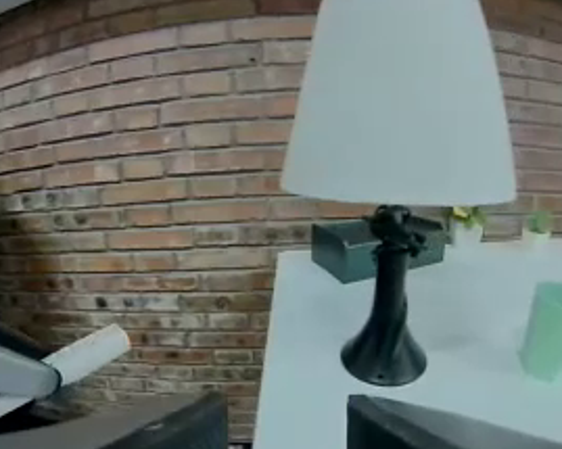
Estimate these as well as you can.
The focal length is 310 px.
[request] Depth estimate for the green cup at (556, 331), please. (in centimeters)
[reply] around 24.0 cm
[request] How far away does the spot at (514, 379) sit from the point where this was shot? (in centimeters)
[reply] around 26.8 cm
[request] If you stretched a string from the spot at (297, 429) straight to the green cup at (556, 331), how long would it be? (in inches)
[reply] around 10.6 in
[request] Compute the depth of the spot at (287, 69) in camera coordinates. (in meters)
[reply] around 0.670 m
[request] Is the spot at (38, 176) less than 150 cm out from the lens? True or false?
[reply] true
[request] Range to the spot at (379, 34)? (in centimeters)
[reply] around 19.7 cm
